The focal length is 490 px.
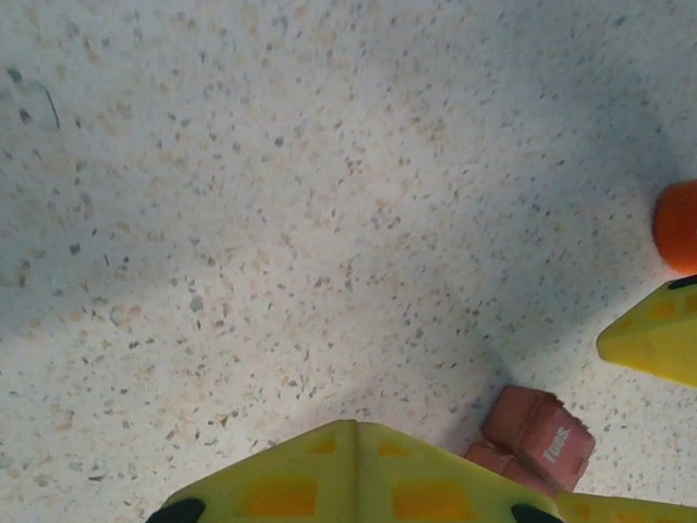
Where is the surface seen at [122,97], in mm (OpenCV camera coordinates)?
(-71, -51, 153)

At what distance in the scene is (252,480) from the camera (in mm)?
67

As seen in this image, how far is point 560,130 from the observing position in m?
0.23

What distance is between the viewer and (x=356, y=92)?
18.8cm

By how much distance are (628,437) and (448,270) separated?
13.6cm

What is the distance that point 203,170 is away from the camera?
16.2cm

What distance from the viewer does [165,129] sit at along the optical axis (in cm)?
15.8

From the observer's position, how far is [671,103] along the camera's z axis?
10.63 inches

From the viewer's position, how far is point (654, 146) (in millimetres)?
262

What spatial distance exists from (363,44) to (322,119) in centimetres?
3.6

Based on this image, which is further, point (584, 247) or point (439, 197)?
point (584, 247)

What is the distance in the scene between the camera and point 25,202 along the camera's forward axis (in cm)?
14.1

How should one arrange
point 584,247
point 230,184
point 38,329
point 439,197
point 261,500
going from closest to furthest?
point 261,500, point 38,329, point 230,184, point 439,197, point 584,247

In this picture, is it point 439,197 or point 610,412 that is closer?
point 439,197

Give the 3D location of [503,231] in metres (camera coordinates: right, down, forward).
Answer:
(0.068, -0.013, 0.215)

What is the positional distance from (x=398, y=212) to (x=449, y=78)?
0.06 m

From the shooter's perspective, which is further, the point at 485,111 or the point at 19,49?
the point at 485,111

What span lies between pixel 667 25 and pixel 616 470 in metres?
0.24

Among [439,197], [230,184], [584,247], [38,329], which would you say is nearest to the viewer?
[38,329]

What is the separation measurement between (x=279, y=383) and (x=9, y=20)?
5.39 inches

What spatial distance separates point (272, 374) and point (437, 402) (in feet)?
0.23

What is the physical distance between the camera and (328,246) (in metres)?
0.18

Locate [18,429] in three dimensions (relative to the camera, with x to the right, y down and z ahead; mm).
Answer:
(-93, 47, 137)
